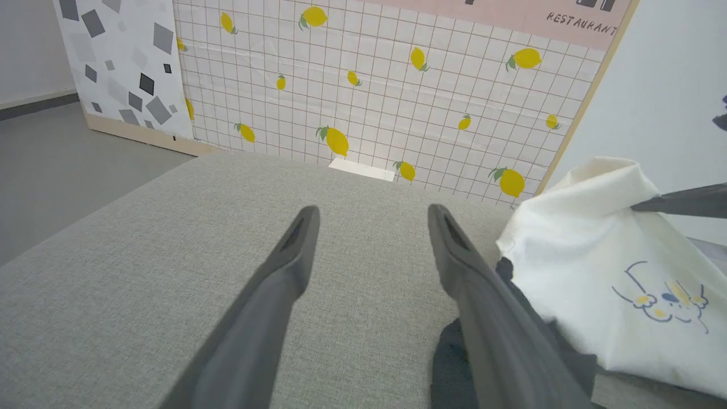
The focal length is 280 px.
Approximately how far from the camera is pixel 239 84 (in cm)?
96.6

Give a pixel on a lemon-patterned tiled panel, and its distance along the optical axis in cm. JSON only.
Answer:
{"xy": [370, 85], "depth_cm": 87.3}

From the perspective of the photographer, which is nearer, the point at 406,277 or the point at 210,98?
the point at 406,277

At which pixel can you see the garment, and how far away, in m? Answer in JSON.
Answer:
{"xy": [613, 272], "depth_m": 0.245}

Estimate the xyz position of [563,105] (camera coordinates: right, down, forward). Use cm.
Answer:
(57.6, -24.8, 77.5)

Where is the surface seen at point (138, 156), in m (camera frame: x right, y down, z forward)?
(-0.897, -0.150, 1.117)

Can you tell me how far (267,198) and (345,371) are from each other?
0.232m

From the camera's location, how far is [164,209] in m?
0.316

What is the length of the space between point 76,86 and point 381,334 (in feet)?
5.145

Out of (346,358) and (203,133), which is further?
(203,133)

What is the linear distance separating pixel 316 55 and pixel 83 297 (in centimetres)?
83.2

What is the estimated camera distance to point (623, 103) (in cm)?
89.0

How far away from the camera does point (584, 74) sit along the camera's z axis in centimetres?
73.0

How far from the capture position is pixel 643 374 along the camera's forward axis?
20.3 centimetres

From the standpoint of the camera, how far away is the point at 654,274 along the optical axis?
231mm

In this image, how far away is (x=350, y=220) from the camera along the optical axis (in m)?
0.340

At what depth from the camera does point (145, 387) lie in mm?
167

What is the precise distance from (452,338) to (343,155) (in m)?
0.843
